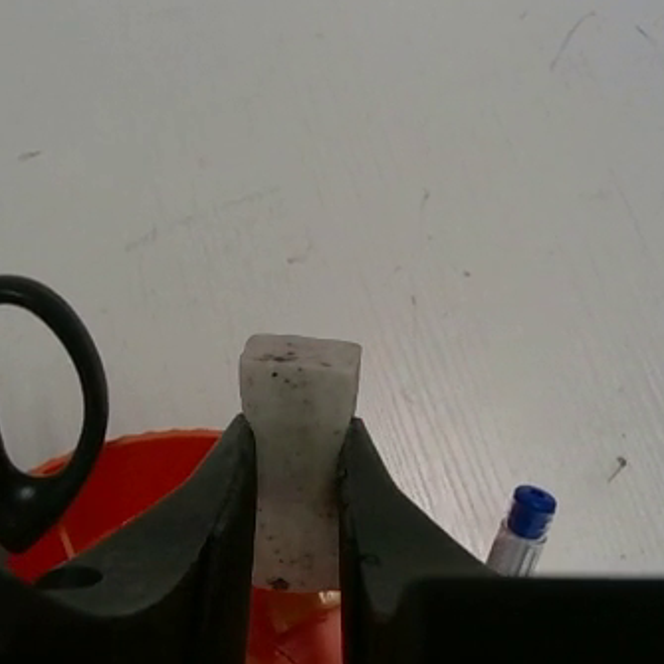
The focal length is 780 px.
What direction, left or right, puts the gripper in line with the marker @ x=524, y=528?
right

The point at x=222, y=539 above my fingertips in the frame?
no

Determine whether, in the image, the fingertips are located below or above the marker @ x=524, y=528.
above

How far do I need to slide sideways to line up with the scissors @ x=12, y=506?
5.9 cm left

